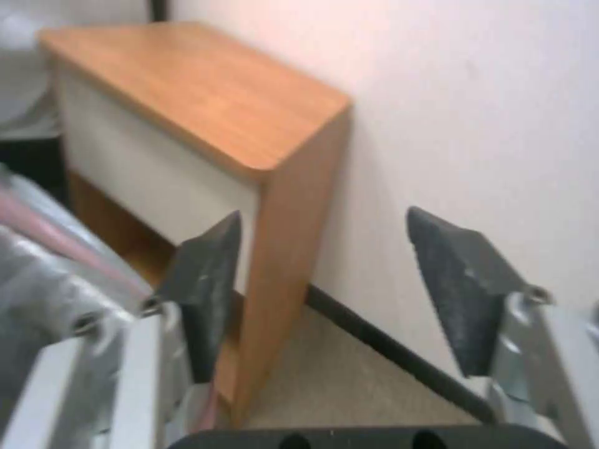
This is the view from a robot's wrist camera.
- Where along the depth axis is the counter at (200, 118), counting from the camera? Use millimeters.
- Maybe 389 millimeters.
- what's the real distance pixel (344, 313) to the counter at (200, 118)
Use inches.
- 21.8 inches or so.
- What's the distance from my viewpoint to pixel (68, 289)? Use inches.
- It's 8.3 inches away.
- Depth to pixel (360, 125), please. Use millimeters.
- Somewhere near 607 millimeters.
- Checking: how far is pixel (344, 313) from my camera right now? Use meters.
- Pixel (344, 313) sits about 0.798 meters away.
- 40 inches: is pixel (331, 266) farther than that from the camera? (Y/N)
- N
